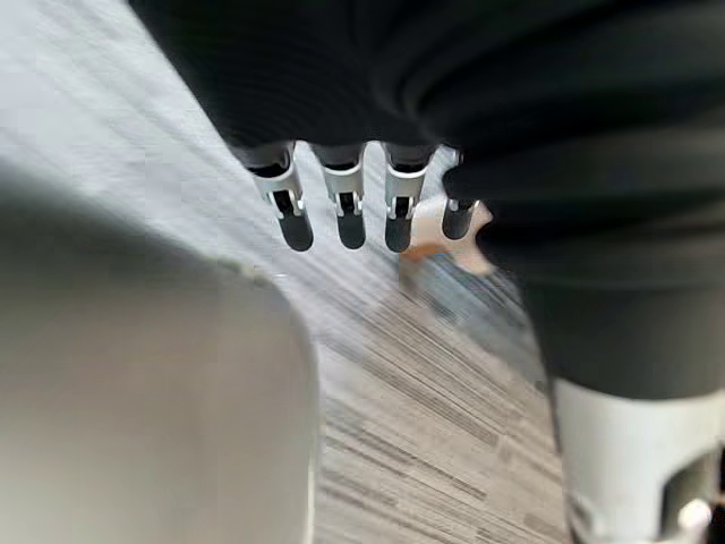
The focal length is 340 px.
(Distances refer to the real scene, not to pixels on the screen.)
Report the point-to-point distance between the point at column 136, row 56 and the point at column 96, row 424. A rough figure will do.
About 61 cm, straight-line.
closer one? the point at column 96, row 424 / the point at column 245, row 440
It's the point at column 96, row 424.
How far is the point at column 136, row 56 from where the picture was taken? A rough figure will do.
About 51 cm.
